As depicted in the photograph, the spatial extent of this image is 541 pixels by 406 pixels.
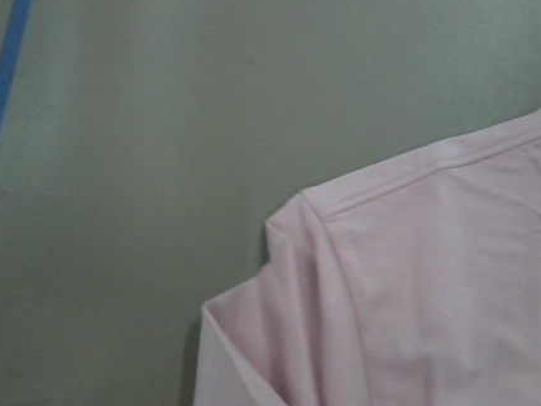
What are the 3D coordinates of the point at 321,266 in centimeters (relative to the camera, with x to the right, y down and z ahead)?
(2.3, 2.8, 26.1)

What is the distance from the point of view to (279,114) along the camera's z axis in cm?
28.9

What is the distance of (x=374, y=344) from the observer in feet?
0.818

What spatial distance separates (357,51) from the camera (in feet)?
0.987

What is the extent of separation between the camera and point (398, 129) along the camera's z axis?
11.26 inches

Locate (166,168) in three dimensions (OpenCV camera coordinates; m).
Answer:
(-0.049, -0.016, 0.279)

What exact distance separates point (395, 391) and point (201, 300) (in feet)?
0.296

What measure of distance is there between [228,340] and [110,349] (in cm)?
5.3

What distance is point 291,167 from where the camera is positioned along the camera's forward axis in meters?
0.279

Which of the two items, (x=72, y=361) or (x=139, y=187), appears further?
(x=139, y=187)

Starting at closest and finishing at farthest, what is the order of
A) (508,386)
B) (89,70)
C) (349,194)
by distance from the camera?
(508,386) < (349,194) < (89,70)

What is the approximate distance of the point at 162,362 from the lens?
0.250 m

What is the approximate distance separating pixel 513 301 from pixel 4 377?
218 mm

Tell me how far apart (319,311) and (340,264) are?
0.023m

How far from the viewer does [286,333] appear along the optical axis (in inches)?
9.85

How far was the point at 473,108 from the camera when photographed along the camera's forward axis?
11.39 inches

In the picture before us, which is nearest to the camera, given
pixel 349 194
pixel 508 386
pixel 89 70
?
pixel 508 386

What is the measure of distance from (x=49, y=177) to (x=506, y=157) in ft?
0.708

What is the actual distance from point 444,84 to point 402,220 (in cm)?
7.9

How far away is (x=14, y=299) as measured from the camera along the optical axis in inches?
10.16

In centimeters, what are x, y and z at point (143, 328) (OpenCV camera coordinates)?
(-5.4, 5.3, 25.4)

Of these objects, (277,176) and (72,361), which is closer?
(72,361)

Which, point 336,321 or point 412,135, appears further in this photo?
point 412,135
